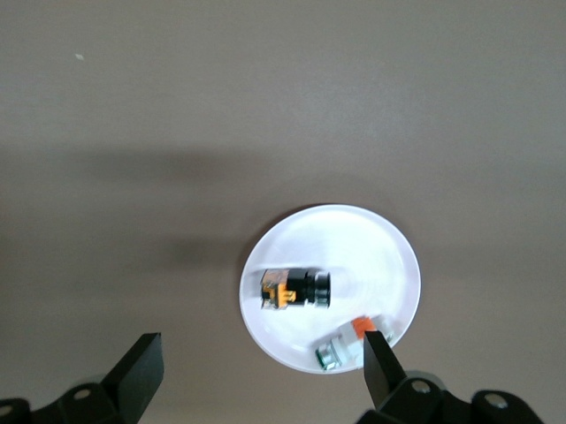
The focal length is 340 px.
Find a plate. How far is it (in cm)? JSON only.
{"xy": [345, 240], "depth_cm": 35.0}
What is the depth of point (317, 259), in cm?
35.4
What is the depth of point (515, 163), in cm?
34.4
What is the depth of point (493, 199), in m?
0.351
